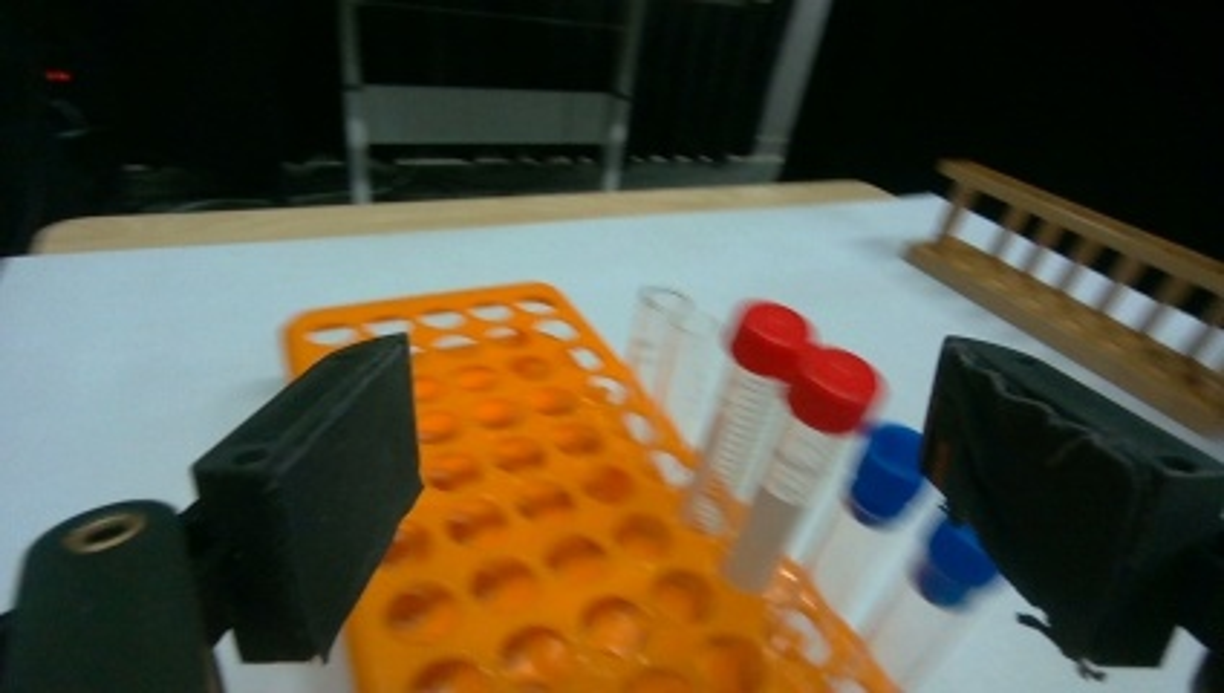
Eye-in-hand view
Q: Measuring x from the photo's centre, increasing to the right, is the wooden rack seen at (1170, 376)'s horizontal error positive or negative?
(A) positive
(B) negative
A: (A)
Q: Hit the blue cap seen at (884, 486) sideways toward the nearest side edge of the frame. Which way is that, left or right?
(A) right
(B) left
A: (A)
